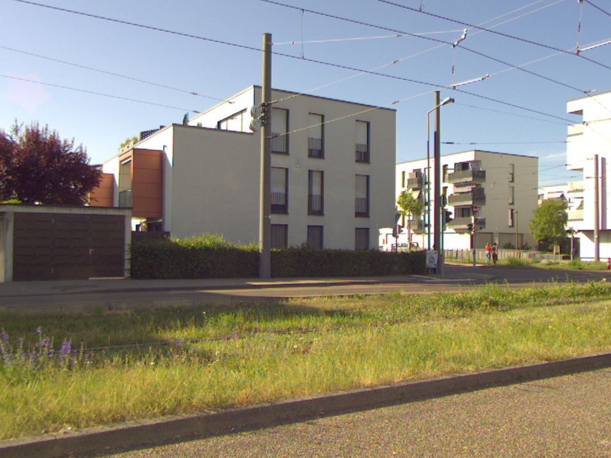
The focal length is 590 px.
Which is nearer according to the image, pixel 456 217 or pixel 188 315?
pixel 188 315

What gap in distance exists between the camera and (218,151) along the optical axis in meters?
27.9

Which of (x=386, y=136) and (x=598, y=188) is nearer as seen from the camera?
(x=386, y=136)

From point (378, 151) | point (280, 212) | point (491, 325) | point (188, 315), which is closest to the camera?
point (491, 325)

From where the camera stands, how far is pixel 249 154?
28859 mm

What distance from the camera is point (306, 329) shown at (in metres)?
9.66

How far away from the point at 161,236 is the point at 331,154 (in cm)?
1221

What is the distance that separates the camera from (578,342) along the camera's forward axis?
7.57 metres

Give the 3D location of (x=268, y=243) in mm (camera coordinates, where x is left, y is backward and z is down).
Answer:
(1894, -29606, 689)

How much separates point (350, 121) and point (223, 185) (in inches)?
342

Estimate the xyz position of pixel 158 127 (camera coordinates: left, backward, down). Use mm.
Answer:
(7111, -27918, -4717)

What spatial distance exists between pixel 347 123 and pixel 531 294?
63.4ft

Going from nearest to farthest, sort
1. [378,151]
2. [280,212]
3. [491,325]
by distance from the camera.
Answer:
1. [491,325]
2. [280,212]
3. [378,151]

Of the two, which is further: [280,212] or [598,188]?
[598,188]

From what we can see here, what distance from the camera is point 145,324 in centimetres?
971

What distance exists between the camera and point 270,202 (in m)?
29.7

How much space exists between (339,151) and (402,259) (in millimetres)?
6771

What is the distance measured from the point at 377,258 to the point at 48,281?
1538 cm

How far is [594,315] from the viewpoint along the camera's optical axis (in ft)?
32.9

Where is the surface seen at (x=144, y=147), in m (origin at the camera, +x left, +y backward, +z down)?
(7.59, -27.09, -3.69)

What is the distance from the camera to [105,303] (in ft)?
41.0

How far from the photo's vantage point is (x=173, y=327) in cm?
942

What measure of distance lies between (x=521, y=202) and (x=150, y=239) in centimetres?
6872
